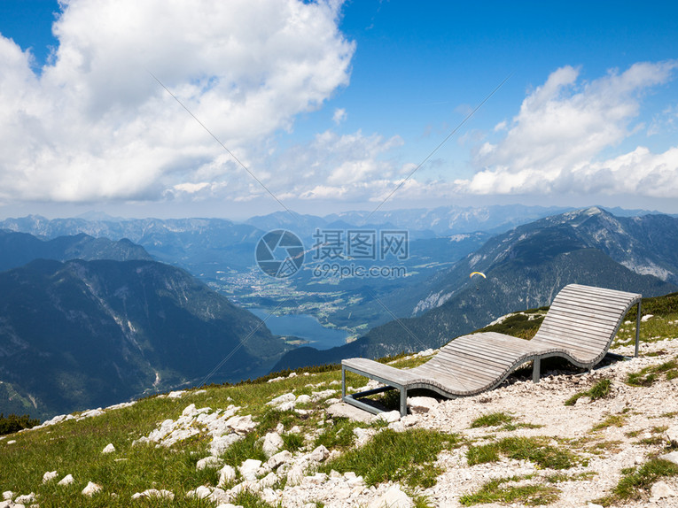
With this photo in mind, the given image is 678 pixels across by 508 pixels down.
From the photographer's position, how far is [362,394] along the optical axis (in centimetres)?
1131

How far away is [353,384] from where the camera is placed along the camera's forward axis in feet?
42.8

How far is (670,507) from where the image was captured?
4.28m

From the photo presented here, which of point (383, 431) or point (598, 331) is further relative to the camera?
point (598, 331)

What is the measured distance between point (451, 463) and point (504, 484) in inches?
42.6

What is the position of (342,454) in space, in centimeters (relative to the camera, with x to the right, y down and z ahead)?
(6, 395, 761)

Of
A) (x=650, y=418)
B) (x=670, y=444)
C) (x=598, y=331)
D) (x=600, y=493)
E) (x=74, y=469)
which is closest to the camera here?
(x=600, y=493)

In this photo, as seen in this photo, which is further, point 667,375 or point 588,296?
point 588,296

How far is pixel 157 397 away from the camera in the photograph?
60.3 ft

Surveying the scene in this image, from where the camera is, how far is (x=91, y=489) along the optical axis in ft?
23.5

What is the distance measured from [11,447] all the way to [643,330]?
25.4 m

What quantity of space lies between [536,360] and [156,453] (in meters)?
10.6

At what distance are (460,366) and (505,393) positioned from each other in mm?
1510

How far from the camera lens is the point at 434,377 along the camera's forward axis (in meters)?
11.1

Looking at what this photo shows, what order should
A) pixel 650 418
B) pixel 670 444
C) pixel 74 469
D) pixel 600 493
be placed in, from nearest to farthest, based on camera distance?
pixel 600 493 < pixel 670 444 < pixel 650 418 < pixel 74 469

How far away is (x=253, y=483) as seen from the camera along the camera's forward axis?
21.8 feet

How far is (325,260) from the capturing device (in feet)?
119

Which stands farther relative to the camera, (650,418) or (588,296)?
(588,296)

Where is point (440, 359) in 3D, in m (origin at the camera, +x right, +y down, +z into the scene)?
(3.27, 3.45, 12.64)

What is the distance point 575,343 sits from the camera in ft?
43.6

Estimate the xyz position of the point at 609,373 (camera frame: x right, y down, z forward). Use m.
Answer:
(7.77, 3.47, 11.30)

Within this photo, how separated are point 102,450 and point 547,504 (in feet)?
36.2

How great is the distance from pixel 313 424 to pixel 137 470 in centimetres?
392
